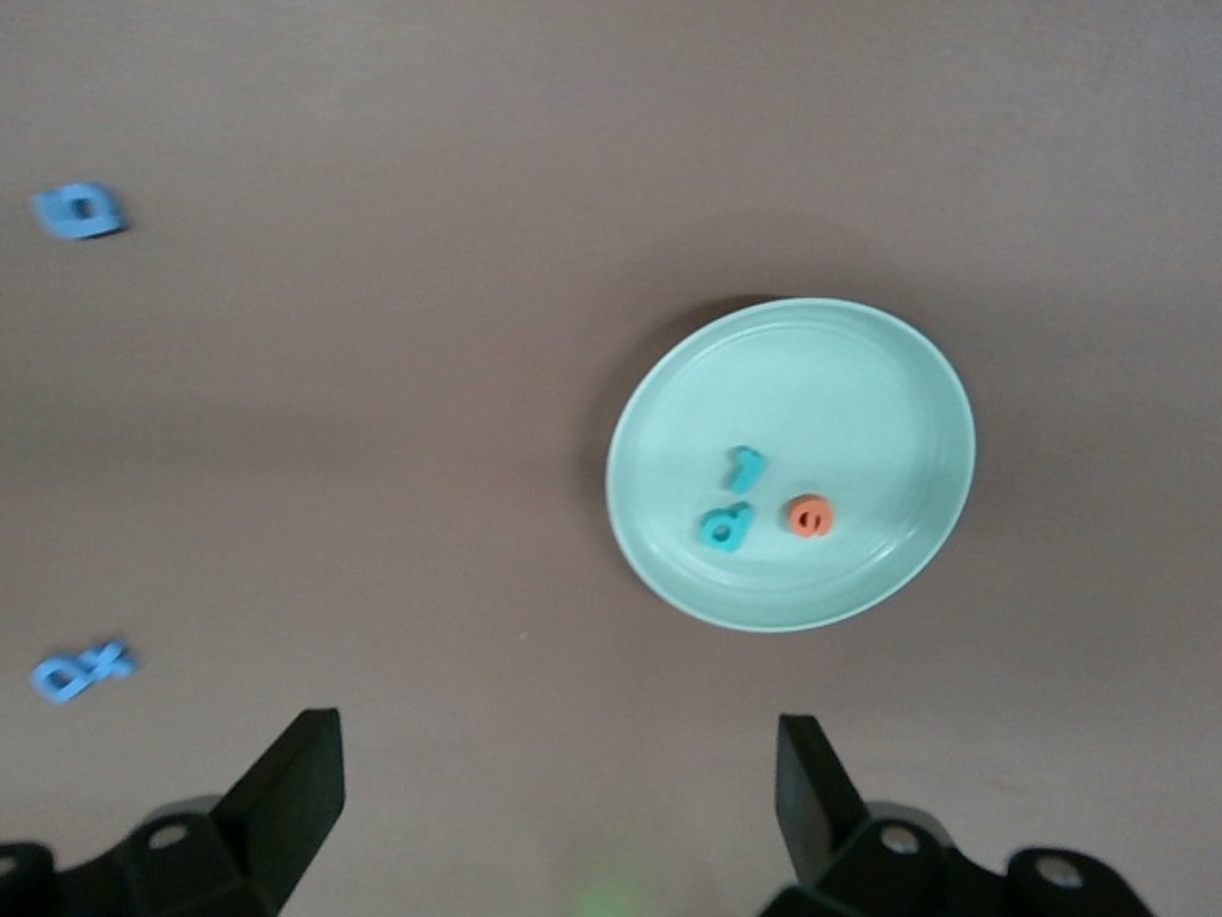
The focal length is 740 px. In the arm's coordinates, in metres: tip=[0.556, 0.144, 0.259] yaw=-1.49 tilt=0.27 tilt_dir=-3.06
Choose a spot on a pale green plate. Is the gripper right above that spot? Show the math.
Pale green plate: pixel (879, 390)
Going straight down, the gripper lands at: (590, 391)
Gap right in the image ≈ 0.156 m
Gap up in the image ≈ 0.000 m
Image right, in the arm's axes = (cos(yaw), sin(yaw)) = (cos(-1.49), sin(-1.49)) = (0.081, -0.997)
Image up, in the arm's axes = (-sin(yaw), cos(yaw)) = (0.997, 0.081)
Move = gap right * image right + gap up * image up = 0.156 * (0.081, -0.997) + 0.000 * (0.997, 0.081) = (0.013, -0.156) m
New position = tip + move = (0.556, 0.144) + (0.013, -0.156) = (0.569, -0.012) m
Length of the move = sqrt(0.013^2 + (-0.156)^2) = 0.157 m
Lined up (within 0.02 m)? 0.157 >= 0.02, so no
